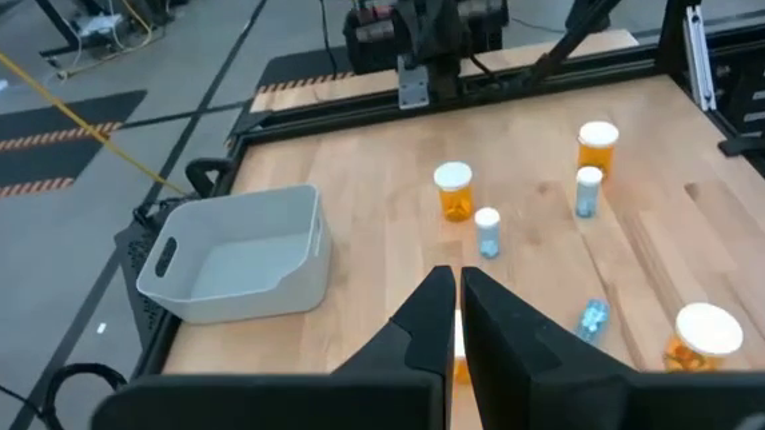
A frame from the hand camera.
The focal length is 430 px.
In the wrist view, how should the gripper be shifted to sit in line with the white cap at pixel (x=710, y=333)? Give it in cm. Just the number. Use signs: + is right and down.
21.8, 14.8
How far is the white cap at pixel (x=710, y=333) in front of your fingers, counting only the gripper's forward direction? Give it in cm. Just the number.
18.8
